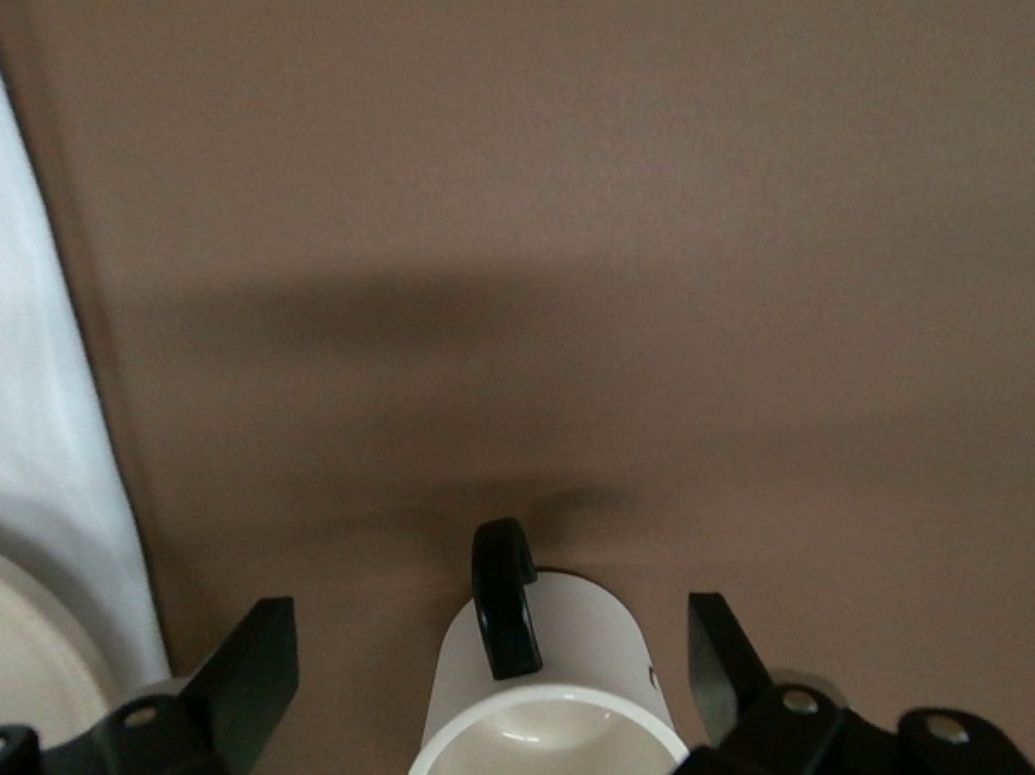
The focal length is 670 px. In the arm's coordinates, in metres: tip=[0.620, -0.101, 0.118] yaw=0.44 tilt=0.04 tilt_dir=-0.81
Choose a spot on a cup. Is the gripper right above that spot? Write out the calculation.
Cup: at (557, 696)
Spot straight below the gripper: (503, 469)
Error right in the picture ≈ 0.018 m
Error up in the picture ≈ -0.047 m
Picture right, in the arm's axes = (cos(yaw), sin(yaw)) = (cos(0.44), sin(0.44)) = (0.905, 0.426)
Picture up, in the arm's axes = (-sin(yaw), cos(yaw)) = (-0.426, 0.905)
Move = error right × picture right + error up × picture up = 0.018 × (0.905, 0.426) + (-0.047) × (-0.426, 0.905) = (0.036, -0.035) m
Goal = tip + move = (0.620, -0.101) + (0.036, -0.035) = (0.656, -0.136) m
Distance to move = √(0.036² + (-0.035)²) = 0.050 m
Lined up (within 0.02 m)? 0.050 ≥ 0.02, so no
